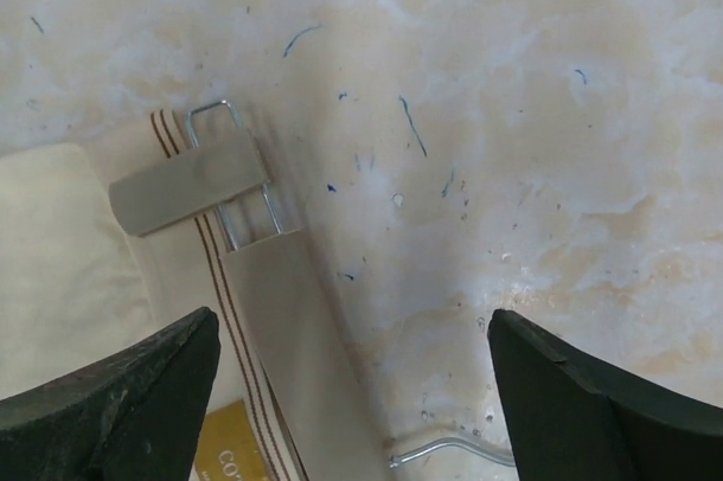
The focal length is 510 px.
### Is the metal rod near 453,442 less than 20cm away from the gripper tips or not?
Yep.

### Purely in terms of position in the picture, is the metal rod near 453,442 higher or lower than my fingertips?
Lower.

